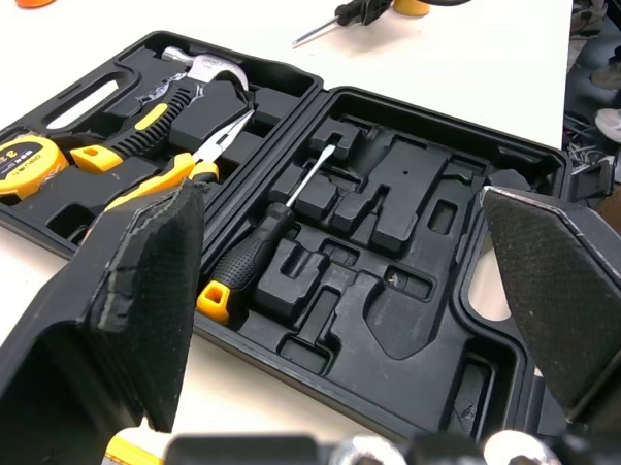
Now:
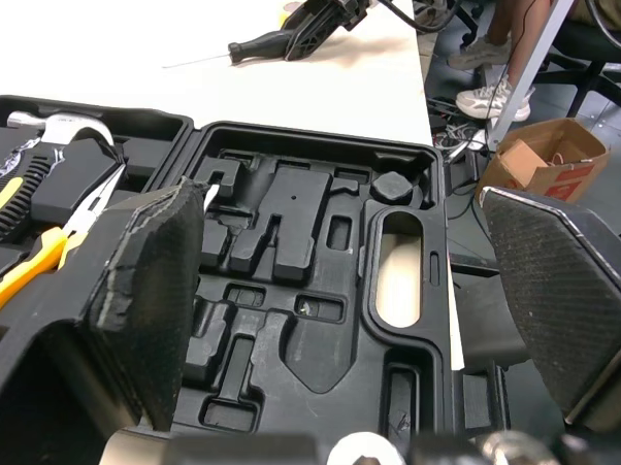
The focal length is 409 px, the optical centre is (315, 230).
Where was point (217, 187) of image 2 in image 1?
[333, 147]
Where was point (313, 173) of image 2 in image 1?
[428, 154]
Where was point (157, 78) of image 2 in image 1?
[295, 38]
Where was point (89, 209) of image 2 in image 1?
[216, 143]
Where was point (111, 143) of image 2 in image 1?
[246, 89]
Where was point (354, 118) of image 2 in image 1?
[481, 108]
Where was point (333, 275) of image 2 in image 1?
[428, 256]
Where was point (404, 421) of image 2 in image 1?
[470, 411]
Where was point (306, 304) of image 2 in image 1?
[395, 276]
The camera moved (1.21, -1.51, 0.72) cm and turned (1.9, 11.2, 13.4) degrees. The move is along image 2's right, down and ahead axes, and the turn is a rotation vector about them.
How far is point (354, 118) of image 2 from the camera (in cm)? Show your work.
In image 1: (481, 108)
Lens distortion: small
With the camera's turn undone = (481, 108) rotated by (-1.9, -11.2, -13.4) degrees = (365, 104)
Parallax in y = 104 - 118 = -14 px
Pixels from centre = 104 - 230 = -126 px
Depth = (focal length * move down - pixels from centre * move ahead) / parallax = (409 * (-1.51) - (-126) * 0.72) / (-14) = (-617.59 - (-90.72)) / (-14) = -526.87 / (-14) = 37.6 cm
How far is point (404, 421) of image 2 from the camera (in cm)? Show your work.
In image 1: (470, 411)
Lens distortion: small
With the camera's turn undone = (470, 411) rotated by (-1.9, -11.2, -13.4) degrees = (423, 386)
Parallax in y = 386 - 421 = -35 px
Pixels from centre = 386 - 230 = 156 px
Depth = (focal length * move down - pixels from centre * move ahead) / parallax = (409 * (-1.51) - 156 * 0.72) / (-35) = (-617.59 - 112.32) / (-35) = -729.91 / (-35) = 20.9 cm
